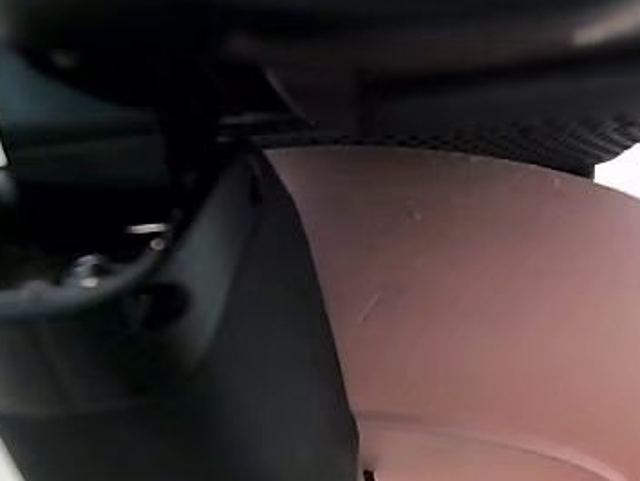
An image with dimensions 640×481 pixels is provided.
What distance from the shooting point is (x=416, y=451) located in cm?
9.3

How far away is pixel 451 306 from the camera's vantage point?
0.075 metres

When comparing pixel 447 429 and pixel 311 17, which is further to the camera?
pixel 447 429

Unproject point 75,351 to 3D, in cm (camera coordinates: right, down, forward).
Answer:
(-1.9, 0.9, 4.8)

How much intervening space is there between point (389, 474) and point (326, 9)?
0.323 ft

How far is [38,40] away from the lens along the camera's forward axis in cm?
5.5

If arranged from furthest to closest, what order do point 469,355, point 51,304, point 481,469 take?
point 481,469
point 469,355
point 51,304

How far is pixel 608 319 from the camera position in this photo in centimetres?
7.5

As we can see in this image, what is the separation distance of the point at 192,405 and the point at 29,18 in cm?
3.5

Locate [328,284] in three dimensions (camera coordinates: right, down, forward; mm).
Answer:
(1, 6, 76)

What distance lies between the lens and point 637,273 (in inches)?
2.97

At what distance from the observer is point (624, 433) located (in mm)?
75

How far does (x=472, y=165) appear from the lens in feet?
0.247

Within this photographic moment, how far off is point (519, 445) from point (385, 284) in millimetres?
32

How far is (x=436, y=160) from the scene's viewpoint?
76 mm

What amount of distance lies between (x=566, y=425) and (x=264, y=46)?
0.211ft

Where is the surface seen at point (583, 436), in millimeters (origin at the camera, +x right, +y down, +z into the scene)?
(39, 30, 75)

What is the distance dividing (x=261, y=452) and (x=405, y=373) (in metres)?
0.026

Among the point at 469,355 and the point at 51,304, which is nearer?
the point at 51,304

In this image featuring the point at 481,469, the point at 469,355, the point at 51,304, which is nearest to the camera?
the point at 51,304

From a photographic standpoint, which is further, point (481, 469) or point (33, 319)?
point (481, 469)

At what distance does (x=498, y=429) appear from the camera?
7.4cm

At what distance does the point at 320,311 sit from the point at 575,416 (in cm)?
4.2
